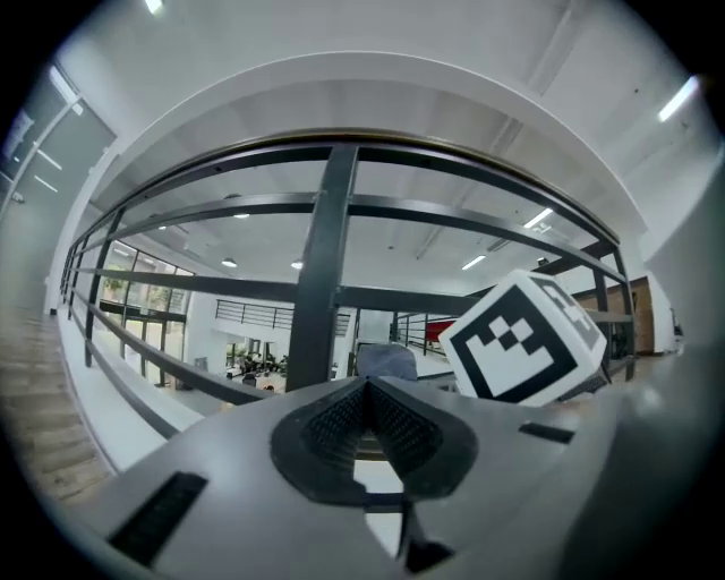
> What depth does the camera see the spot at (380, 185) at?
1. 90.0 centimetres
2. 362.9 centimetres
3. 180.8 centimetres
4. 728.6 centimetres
2
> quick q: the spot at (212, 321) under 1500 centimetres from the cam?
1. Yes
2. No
1
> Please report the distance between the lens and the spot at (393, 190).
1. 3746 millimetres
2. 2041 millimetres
1
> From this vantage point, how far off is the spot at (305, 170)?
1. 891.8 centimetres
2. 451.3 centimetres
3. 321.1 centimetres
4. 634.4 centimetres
3
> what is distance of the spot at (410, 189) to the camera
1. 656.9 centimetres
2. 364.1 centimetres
2
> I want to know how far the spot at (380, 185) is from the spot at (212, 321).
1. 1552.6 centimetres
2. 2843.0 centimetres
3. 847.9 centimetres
3
